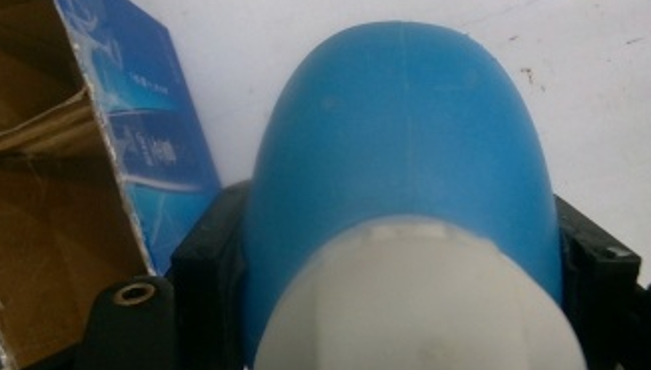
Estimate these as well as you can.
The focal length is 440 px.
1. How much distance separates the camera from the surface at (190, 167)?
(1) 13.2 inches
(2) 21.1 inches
1
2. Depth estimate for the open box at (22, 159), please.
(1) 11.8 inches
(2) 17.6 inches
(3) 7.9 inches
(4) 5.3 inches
1
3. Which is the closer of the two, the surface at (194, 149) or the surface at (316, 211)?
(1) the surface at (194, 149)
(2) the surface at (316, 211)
2
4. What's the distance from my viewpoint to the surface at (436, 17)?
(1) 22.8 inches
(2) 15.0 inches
2
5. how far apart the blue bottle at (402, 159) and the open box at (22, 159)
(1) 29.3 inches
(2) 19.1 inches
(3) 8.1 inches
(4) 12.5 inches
4
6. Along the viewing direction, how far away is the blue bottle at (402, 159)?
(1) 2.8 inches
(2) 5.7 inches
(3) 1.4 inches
1
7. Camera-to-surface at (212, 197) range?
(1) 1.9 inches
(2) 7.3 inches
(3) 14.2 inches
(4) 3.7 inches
3
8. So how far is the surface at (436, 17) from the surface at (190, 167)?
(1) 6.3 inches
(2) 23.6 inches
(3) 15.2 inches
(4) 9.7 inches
4
